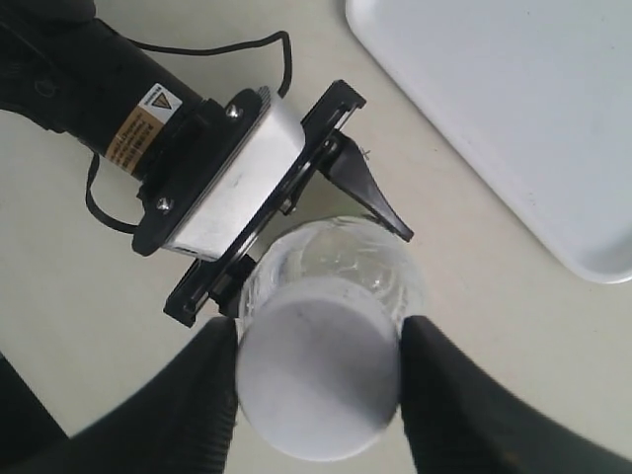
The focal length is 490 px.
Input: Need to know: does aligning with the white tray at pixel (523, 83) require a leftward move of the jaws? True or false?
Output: False.
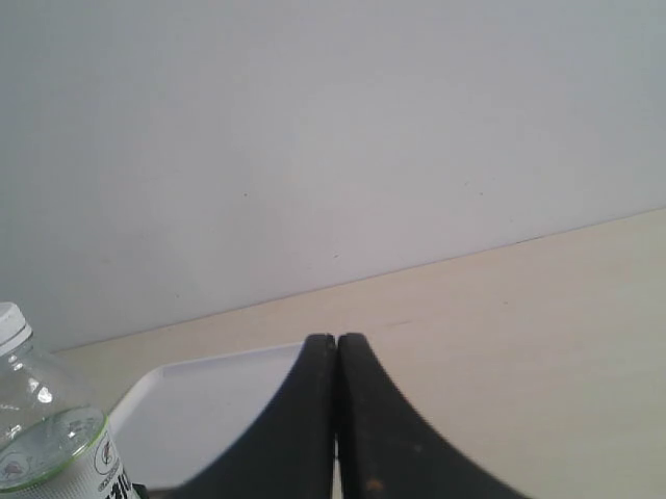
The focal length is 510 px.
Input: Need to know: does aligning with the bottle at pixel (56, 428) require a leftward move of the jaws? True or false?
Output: True.
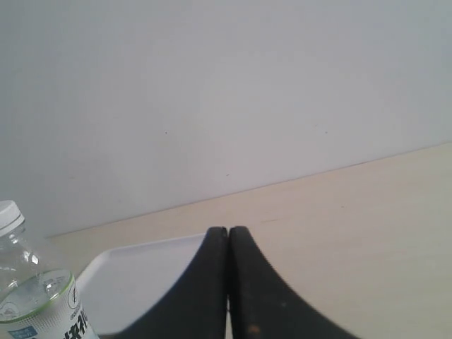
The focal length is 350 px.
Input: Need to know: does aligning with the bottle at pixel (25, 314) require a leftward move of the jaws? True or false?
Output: True.
